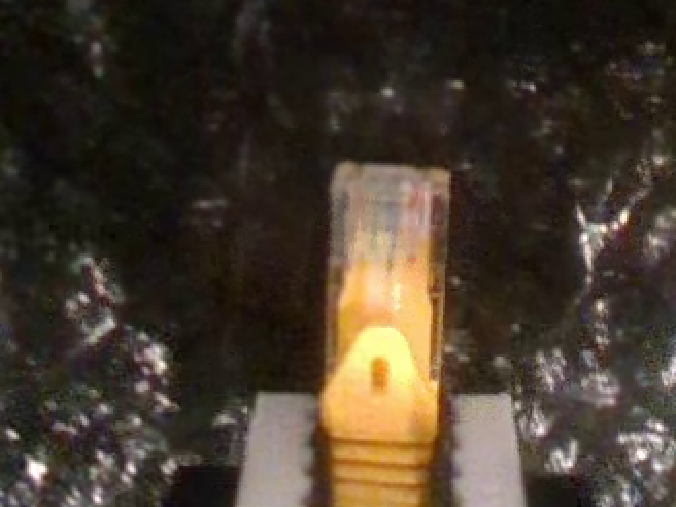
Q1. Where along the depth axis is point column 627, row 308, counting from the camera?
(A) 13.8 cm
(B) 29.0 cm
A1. (A)

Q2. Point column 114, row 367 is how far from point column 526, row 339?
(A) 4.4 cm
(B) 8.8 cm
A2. (A)

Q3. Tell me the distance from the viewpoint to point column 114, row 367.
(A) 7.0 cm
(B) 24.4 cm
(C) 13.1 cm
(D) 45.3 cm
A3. (C)

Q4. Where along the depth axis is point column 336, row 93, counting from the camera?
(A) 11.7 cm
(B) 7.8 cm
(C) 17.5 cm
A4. (A)

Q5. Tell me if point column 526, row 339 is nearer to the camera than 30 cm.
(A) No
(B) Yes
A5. (B)

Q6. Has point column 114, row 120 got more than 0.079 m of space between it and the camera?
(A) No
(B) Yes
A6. (B)

